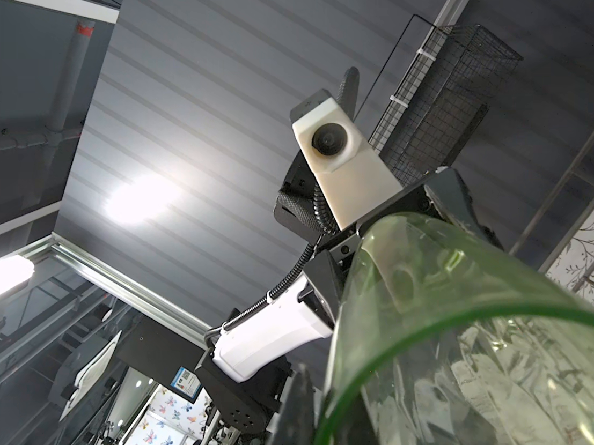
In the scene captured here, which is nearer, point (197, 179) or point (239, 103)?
point (239, 103)

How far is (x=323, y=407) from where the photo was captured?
0.079 m

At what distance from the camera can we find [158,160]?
0.786 m

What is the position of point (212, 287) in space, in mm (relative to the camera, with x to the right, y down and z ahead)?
(-189, 133, 861)

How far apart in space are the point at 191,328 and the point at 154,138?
411 millimetres

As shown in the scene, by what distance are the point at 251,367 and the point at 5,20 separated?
2574mm

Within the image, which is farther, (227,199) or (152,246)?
(152,246)

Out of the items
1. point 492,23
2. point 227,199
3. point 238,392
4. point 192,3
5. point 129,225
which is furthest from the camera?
point 129,225

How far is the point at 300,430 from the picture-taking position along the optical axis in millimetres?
76

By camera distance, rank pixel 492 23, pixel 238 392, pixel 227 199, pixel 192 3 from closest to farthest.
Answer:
pixel 238 392 → pixel 492 23 → pixel 192 3 → pixel 227 199

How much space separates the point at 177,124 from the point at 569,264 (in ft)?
2.500

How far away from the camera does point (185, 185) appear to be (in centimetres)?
79.2

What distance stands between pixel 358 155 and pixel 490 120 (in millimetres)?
557

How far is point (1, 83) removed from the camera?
90.06 inches

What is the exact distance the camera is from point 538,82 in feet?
1.959

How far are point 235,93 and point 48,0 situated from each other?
1.690 m

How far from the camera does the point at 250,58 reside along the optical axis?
679 mm

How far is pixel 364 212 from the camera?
0.700 feet

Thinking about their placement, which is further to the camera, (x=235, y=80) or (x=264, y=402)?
(x=235, y=80)

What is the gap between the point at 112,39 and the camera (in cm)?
72.3

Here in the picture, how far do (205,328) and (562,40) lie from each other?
3.007ft

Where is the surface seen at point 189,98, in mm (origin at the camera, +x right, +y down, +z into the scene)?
(-213, -235, 728)

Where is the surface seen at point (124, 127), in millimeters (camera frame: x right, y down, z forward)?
(-358, -190, 778)
